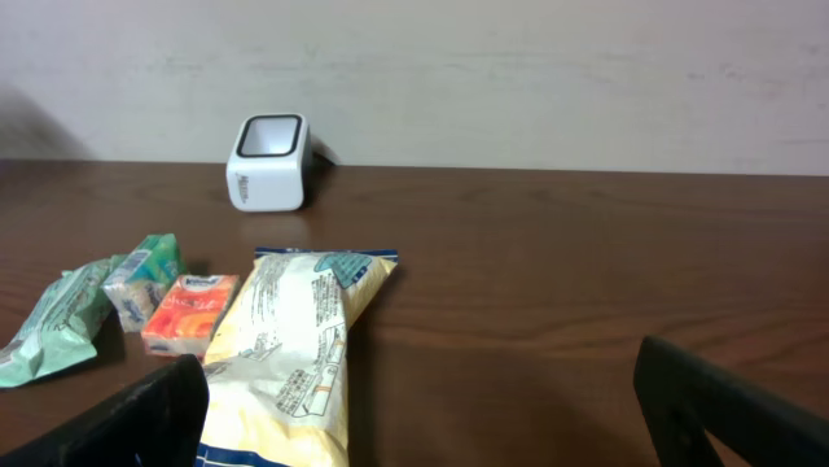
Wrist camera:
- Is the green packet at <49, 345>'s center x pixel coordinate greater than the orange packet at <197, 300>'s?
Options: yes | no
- no
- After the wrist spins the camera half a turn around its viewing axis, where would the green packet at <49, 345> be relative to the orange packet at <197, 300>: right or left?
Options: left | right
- right
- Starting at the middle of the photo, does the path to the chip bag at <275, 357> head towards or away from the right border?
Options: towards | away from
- away from
